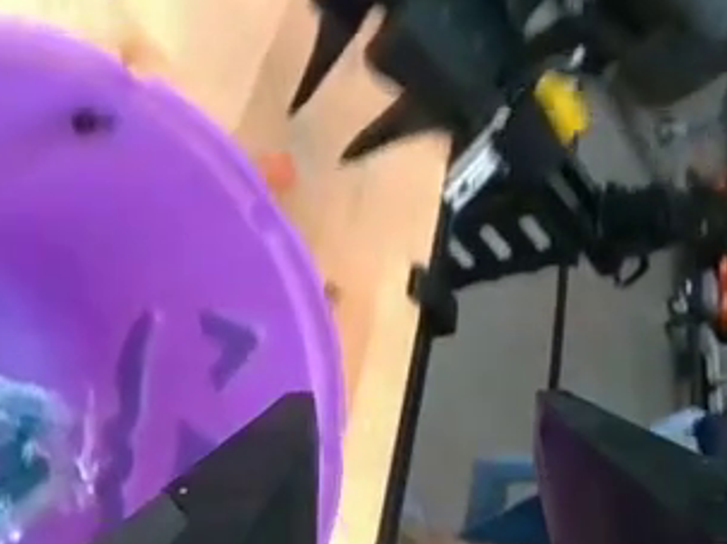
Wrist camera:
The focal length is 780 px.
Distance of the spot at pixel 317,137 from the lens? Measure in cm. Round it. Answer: 50 cm
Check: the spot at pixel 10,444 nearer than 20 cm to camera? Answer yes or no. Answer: no
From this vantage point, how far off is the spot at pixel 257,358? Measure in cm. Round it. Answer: 27 cm
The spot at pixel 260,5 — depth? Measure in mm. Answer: 480 mm
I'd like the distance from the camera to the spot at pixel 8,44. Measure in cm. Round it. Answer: 19 cm
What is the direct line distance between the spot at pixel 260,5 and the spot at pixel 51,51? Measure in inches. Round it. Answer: 12 in
